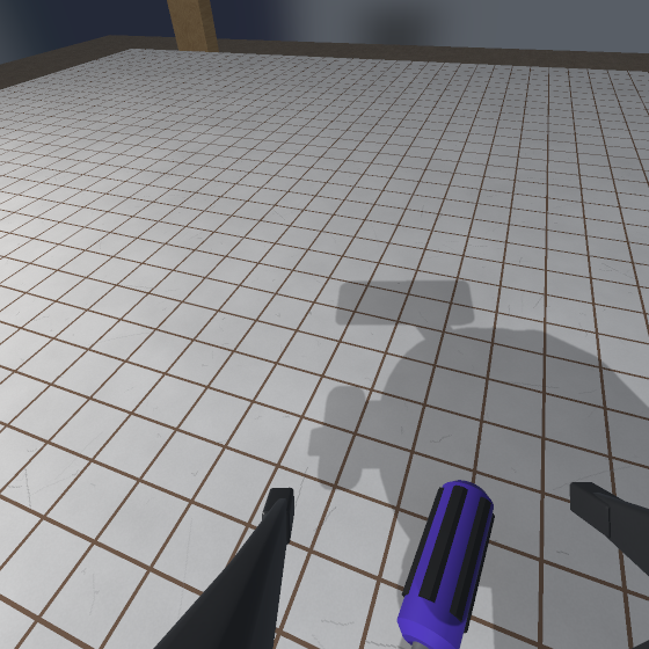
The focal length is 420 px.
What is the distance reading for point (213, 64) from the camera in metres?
0.748

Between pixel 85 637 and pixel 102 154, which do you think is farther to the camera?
pixel 102 154

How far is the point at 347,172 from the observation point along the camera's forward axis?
0.399 meters

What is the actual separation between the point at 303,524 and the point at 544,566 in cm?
8.9

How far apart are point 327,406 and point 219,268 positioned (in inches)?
5.51

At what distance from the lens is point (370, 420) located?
0.649ft

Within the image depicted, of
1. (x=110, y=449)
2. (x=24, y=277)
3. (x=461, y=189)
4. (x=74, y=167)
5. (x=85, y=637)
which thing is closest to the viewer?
(x=85, y=637)

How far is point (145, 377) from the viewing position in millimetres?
222

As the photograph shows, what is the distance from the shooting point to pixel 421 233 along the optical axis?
0.315 metres

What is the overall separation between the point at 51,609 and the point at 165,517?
0.145ft

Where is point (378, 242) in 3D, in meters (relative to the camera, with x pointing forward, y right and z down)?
(0.308, 0.040, -0.060)

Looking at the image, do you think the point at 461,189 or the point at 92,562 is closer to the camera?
the point at 92,562

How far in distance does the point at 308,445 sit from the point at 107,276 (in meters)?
0.197

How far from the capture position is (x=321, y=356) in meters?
0.228

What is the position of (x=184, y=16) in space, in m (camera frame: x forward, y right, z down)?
(1.834, -0.615, -1.354)

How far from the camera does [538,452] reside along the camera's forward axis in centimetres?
18.3

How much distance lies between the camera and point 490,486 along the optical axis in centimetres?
17.3
